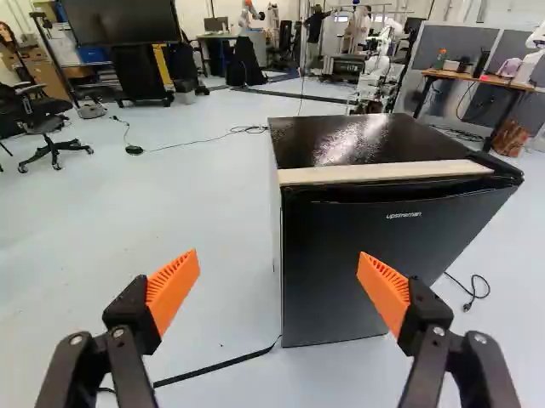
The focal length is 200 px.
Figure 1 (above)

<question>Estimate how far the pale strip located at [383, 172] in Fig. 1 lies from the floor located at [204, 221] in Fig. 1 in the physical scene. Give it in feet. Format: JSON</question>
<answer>{"answer_ft": 4.2}</answer>
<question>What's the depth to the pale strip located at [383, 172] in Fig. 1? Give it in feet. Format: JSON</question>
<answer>{"answer_ft": 1.3}</answer>
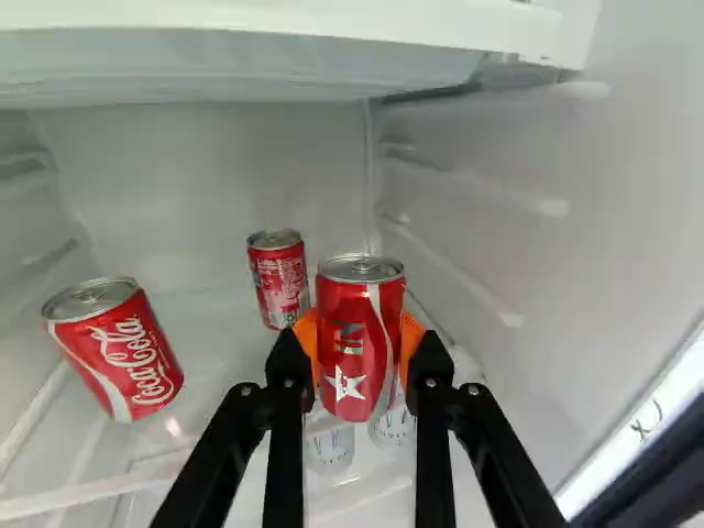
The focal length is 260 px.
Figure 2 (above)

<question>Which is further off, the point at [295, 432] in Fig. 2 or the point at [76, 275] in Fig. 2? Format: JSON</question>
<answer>{"answer": "point at [76, 275] in Fig. 2"}</answer>
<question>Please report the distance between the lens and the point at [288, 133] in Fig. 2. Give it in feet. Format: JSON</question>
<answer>{"answer_ft": 1.1}</answer>
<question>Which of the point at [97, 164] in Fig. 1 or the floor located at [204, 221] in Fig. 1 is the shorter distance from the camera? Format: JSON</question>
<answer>{"answer": "floor located at [204, 221] in Fig. 1"}</answer>
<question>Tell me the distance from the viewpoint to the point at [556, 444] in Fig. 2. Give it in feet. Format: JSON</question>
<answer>{"answer_ft": 0.6}</answer>
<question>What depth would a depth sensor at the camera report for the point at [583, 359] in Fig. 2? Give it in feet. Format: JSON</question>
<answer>{"answer_ft": 0.5}</answer>
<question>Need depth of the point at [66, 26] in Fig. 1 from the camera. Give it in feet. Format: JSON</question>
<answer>{"answer_ft": 9.5}</answer>
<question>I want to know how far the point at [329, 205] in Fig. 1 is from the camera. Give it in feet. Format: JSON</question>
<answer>{"answer_ft": 1.2}</answer>
